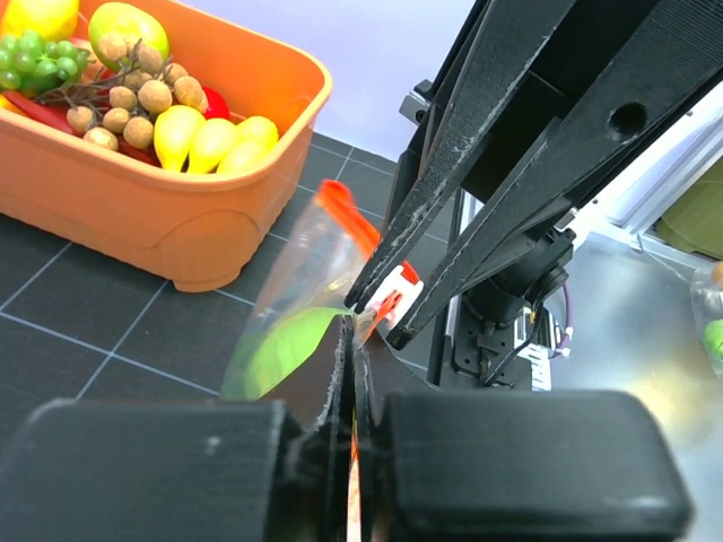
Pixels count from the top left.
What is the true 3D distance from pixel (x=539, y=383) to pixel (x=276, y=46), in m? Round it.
0.48 meters
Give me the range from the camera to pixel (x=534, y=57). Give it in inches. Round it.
4 inches
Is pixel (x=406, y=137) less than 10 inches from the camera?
no
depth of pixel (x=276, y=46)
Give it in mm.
496 millimeters
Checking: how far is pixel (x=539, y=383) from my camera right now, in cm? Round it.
49 centimeters
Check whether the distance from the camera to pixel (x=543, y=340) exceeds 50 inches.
no
